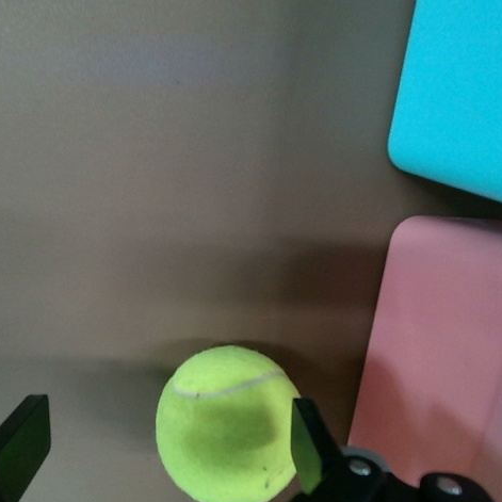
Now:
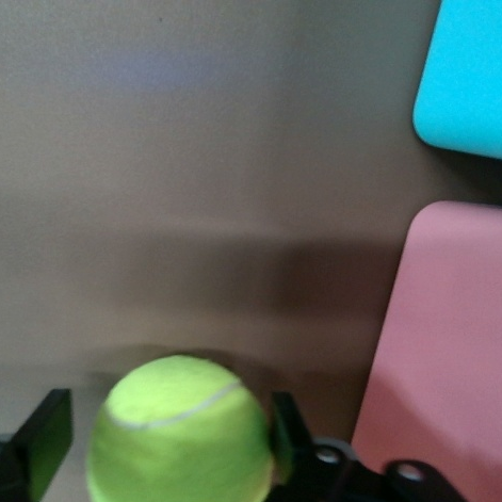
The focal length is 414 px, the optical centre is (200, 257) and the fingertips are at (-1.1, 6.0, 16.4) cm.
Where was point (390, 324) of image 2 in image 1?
[380, 315]
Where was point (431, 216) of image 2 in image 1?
[407, 229]
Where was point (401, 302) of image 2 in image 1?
[387, 297]
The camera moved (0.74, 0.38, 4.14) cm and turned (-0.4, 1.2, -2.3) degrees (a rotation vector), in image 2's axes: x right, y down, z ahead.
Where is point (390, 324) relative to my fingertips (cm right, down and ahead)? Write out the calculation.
Same point in image 1: (380, 315)
Lens distortion: small
With the camera's turn undone = (380, 315) rotated by (0.4, -1.2, 2.3) degrees = (367, 318)
Parallax in x = 367 − 390 = -23 px
Pixels from centre = 367 − 200 = 167 px
Depth = (focal length × move right − pixels from centre × move ahead) ÷ parallax = (414 × 0.74 − 167 × 4.14) ÷ (-23) = (306.36 − 691.38) ÷ (-23) = -385.02 ÷ (-23) = 16.7 cm
Right of the camera = (x − centre x) × depth ÷ focal length = (390 − 200) × 16.7 ÷ 414 = 7.7 cm
Down from the camera = (y − centre y) × depth ÷ focal length = (324 − 257) × 16.7 ÷ 414 = 2.7 cm
Offset = (right, down, depth) − fingertips = (7.7, 2.7, 16.7) − (-1.1, 6.0, 16.4) = (8.8, -3.3, 0.3) cm
Between the fingers? no
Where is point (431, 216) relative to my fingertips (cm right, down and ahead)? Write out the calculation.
Same point in image 1: (407, 229)
Lens distortion: small
With the camera's turn undone = (407, 229) rotated by (0.4, -1.2, 2.3) degrees = (397, 234)
Parallax in x = 397 − 431 = -34 px
Pixels from centre = 397 − 200 = 197 px
Depth = (focal length × move right − pixels from centre × move ahead) ÷ parallax = (414 × 0.74 − 197 × 4.14) ÷ (-34) = (306.36 − 815.58) ÷ (-34) = -509.22 ÷ (-34) = 15.0 cm
Right of the camera = (x − centre x) × depth ÷ focal length = (431 − 200) × 15.0 ÷ 414 = 8.4 cm
Down from the camera = (y − centre y) × depth ÷ focal length = (216 − 257) × 15.0 ÷ 414 = -1.5 cm
Offset = (right, down, depth) − fingertips = (8.4, -1.5, 15.0) − (-1.1, 6.0, 16.4) = (9.5, -7.5, -1.4) cm
Between the fingers? no
